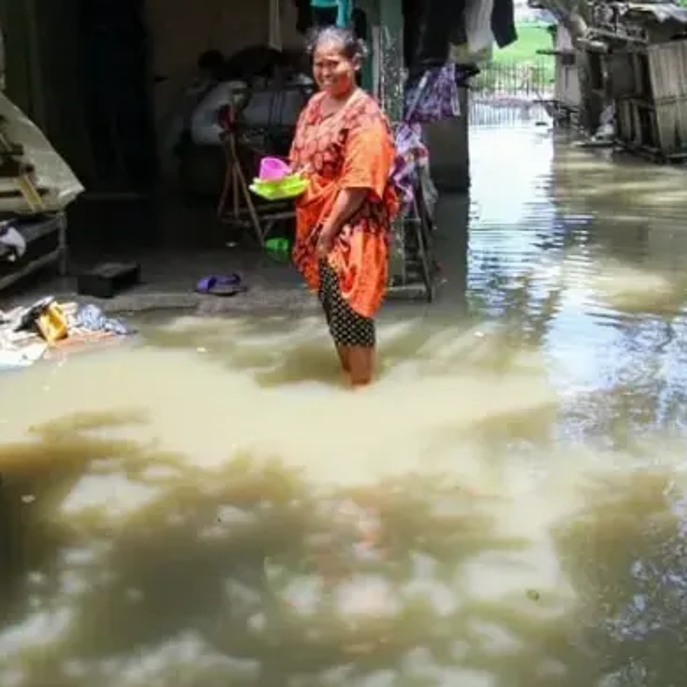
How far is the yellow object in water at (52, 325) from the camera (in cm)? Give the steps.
Edges: (44, 306), (61, 342)
True size: about 24.3 cm
Size in pixels = sqrt((61 - 44)^2 + (342 - 306)^2) = 40 px
Focal length: about 1050 px
Depth = focal length * true size / size in pixels = 1050 * 24.3 / 40 = 637.9 cm
